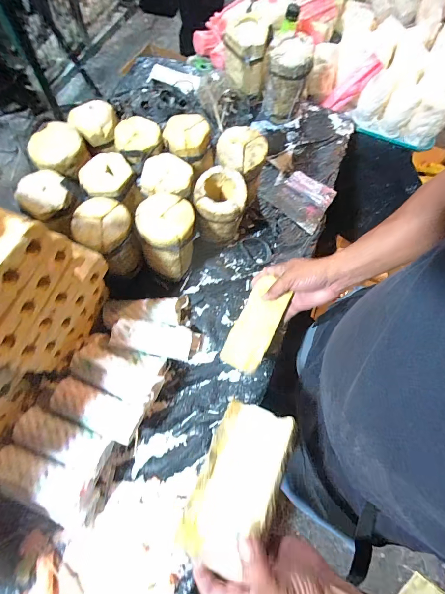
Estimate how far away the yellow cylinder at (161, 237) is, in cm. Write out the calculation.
Edges: (166, 193), (166, 279)
Actual size ≈ 15.8 cm
Size in pixels = 279 - 193 = 86 px
Focal length ≈ 300 px
Distance = focal length * actual size / size in pixels = 300 * 15.8 / 86 = 55.1 cm
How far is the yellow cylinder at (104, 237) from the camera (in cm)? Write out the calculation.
Edges: (112, 198), (112, 275)
Actual size ≈ 13.8 cm
Size in pixels = 275 - 198 = 77 px
Distance = focal length * actual size / size in pixels = 300 * 13.8 / 77 = 53.8 cm
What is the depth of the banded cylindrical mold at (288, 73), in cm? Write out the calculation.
Edges: (295, 34), (284, 122)
Actual size ≈ 20.2 cm
Size in pixels = sqrt((295 - 284)^2 + (122 - 34)^2) = 89 px
Distance = focal length * actual size / size in pixels = 300 * 20.2 / 89 = 68.1 cm
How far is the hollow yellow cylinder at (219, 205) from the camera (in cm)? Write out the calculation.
Edges: (218, 165), (218, 245)
Actual size ≈ 15.1 cm
Size in pixels = 245 - 165 = 80 px
Distance = focal length * actual size / size in pixels = 300 * 15.1 / 80 = 56.6 cm
